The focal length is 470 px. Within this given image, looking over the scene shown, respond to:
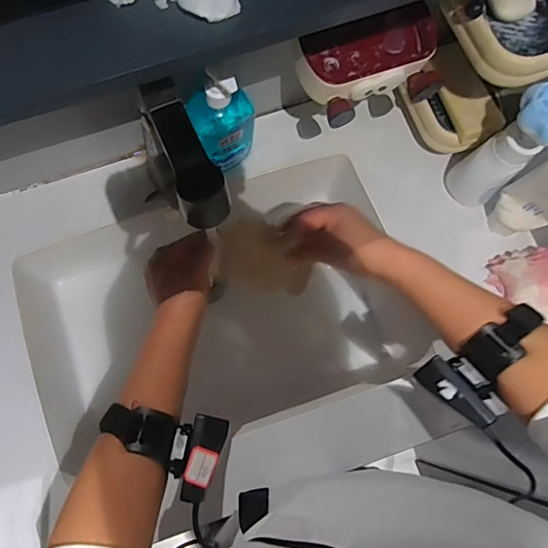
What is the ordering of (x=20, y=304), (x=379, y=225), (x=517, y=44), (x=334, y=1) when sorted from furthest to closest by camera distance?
(x=379, y=225) > (x=20, y=304) > (x=517, y=44) > (x=334, y=1)

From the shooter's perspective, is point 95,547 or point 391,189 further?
point 391,189

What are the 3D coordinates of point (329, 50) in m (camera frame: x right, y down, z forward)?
(0.057, -0.245, 0.538)

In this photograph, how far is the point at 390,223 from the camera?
0.687 meters

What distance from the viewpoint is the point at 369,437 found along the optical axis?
0.594m

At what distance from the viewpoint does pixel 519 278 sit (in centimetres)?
65.5

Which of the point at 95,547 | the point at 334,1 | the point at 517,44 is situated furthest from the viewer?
the point at 517,44

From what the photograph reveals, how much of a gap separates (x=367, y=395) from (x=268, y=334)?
183 millimetres

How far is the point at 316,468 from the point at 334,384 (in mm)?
153

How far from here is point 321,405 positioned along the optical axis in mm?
613

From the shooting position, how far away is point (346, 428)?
0.597 metres

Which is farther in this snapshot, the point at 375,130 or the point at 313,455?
the point at 375,130

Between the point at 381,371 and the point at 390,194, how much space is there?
0.260 meters

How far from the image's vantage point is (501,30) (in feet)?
1.754

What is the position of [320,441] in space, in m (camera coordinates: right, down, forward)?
(0.056, 0.216, 0.592)

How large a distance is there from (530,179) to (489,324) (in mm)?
273

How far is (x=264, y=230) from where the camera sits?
21.54 inches

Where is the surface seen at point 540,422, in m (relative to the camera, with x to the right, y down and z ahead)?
(0.203, 0.118, 0.380)

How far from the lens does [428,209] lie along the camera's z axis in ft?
2.287

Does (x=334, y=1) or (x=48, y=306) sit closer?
(x=334, y=1)

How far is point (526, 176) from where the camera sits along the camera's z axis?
24.07 inches

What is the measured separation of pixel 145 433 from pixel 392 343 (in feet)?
1.524

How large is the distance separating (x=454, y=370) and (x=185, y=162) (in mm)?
300
